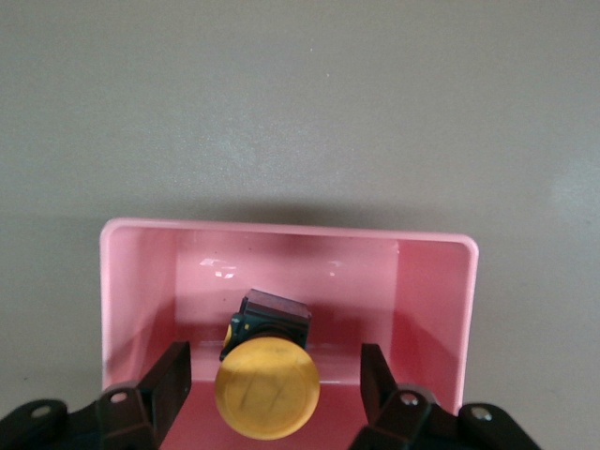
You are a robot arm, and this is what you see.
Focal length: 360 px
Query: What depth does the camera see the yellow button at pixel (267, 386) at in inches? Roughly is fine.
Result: 5 in
